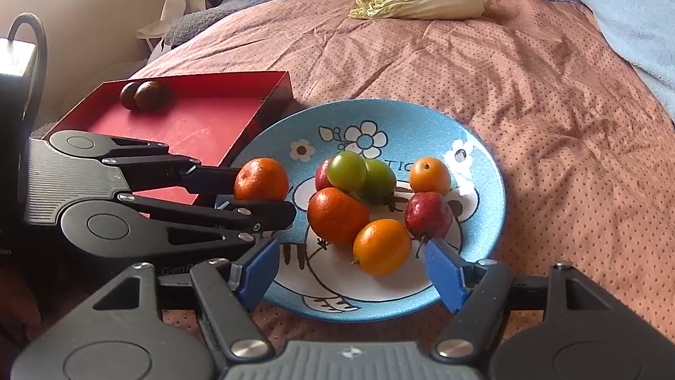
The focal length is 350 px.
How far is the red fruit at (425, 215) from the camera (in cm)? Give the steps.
Real size ≈ 3.1 cm
Endpoints: (404, 217), (452, 213)
Size in pixels = √((452 - 404)² + (217 - 213)²) = 48 px
Distance from the camera = focal length × real size / size in pixels = 350 × 3.1 / 48 = 22.6 cm
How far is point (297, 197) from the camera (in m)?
0.269
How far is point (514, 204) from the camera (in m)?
0.223
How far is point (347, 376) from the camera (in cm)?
4.9
